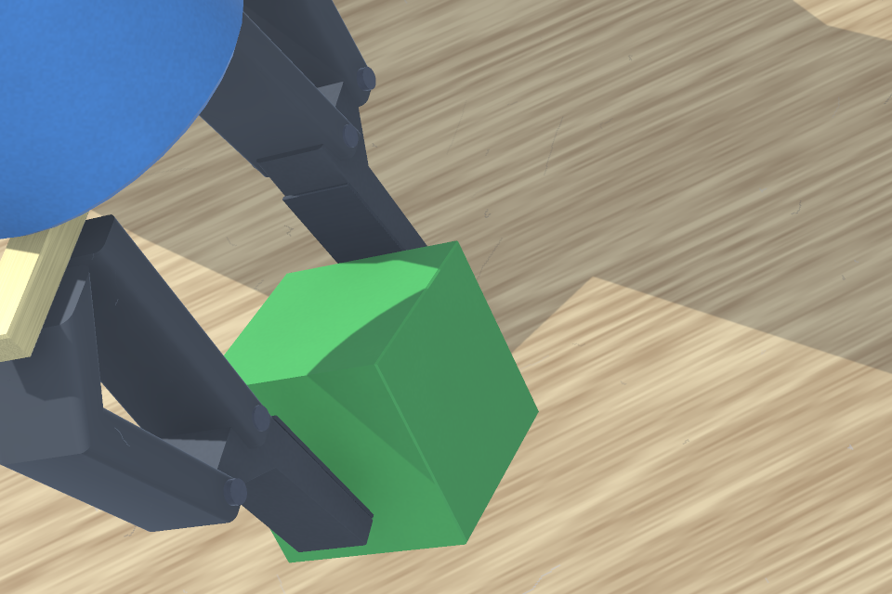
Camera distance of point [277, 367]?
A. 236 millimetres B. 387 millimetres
B.
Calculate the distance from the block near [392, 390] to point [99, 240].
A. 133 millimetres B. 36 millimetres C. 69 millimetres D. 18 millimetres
C.
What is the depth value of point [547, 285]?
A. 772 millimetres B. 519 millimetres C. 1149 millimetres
B.
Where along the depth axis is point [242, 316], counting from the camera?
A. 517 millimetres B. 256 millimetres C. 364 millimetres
A.
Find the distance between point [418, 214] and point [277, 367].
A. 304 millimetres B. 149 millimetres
B.
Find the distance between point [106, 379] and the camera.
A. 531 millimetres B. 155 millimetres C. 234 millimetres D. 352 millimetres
D.
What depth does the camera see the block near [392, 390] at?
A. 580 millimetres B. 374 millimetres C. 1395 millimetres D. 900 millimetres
B.
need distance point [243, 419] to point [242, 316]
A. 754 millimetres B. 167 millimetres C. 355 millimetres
B.
